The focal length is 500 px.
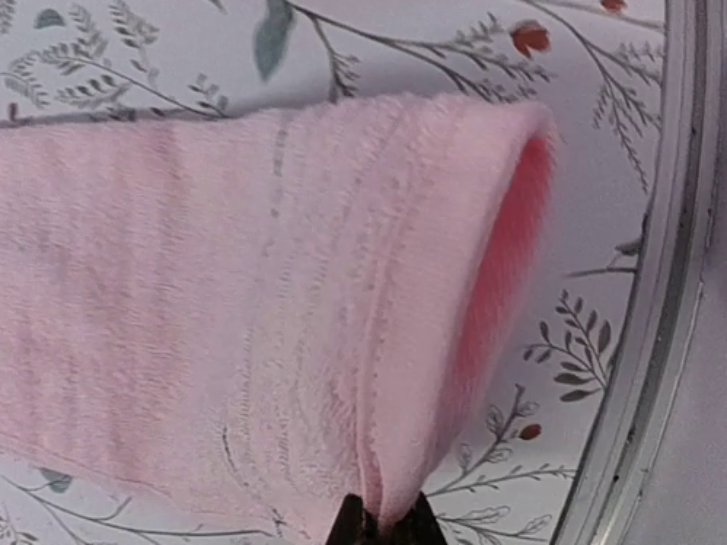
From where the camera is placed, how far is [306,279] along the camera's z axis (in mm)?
166

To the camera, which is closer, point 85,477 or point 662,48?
point 662,48

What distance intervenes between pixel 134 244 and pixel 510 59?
0.16 meters

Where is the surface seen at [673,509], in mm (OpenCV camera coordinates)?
(119, 93, 152)

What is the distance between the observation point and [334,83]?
0.570 ft

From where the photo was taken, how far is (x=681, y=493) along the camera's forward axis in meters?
0.15

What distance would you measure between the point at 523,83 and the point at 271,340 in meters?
0.13

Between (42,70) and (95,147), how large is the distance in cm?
6.4

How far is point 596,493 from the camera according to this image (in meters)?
0.16

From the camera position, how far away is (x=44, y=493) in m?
0.19

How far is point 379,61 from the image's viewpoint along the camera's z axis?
0.17m

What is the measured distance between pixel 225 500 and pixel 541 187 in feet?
0.53

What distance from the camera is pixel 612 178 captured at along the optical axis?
16.3cm

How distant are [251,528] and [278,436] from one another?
5.3 centimetres

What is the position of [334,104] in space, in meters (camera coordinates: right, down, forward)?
(-0.011, -0.060, 0.171)

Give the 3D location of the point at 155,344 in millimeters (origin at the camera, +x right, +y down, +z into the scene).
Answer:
(-78, 27, 173)

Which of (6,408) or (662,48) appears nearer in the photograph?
(662,48)

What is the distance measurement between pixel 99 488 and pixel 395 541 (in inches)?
6.81

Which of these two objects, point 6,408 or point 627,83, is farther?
point 6,408

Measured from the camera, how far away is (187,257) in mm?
171

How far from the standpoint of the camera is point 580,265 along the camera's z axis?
0.17 meters
